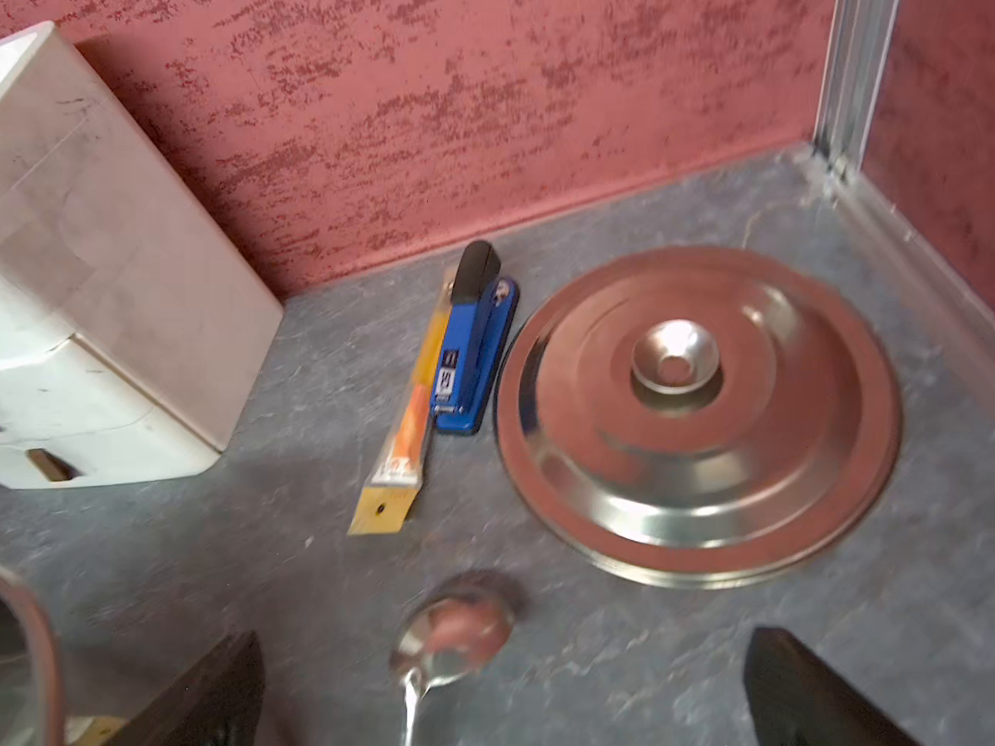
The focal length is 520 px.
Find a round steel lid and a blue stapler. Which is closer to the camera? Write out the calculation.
Round steel lid: at (698, 406), depth ~ 33.9 cm
Blue stapler: at (482, 297), depth ~ 41.5 cm
Comparison: 33.9 < 41.5
Answer: round steel lid
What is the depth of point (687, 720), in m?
0.258
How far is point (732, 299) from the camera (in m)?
0.386
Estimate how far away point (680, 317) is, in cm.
38.3
